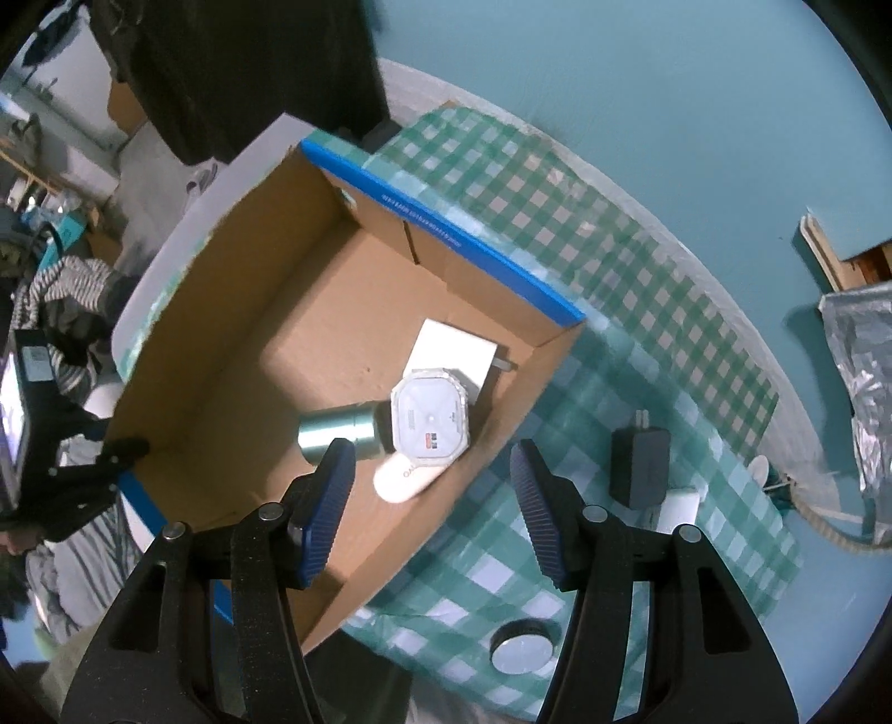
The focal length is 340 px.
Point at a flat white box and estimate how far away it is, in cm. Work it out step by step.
Location: (454, 350)
Edge pixels: (414, 344), (487, 375)
Size in the image = √((487 - 414)² + (375 - 344)²) = 79 px
Physical size ≈ 5.6 cm
Depth = focal length · physical size / size in the image = 340 · 5.6 / 79 = 24.1 cm
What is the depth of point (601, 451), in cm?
25.7
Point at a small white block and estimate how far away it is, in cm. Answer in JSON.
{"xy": [678, 510], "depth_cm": 22.1}
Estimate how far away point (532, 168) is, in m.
0.630
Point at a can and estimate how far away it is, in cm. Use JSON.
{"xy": [337, 422], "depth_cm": 23.1}
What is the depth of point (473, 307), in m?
0.274
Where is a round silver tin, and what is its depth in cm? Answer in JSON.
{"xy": [524, 648], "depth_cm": 21.3}
